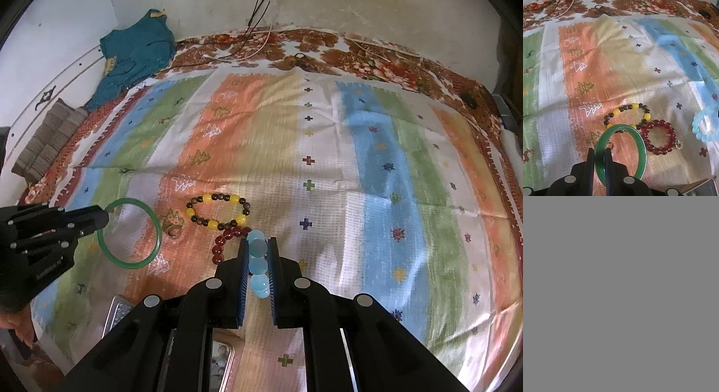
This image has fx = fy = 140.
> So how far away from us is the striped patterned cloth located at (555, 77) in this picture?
312 millimetres.
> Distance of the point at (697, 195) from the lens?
171 millimetres.
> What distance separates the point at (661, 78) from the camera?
339 millimetres.
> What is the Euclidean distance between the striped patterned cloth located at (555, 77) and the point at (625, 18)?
425 millimetres.
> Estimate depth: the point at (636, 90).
302 millimetres.
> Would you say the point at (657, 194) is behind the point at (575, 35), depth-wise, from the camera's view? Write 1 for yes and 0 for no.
0
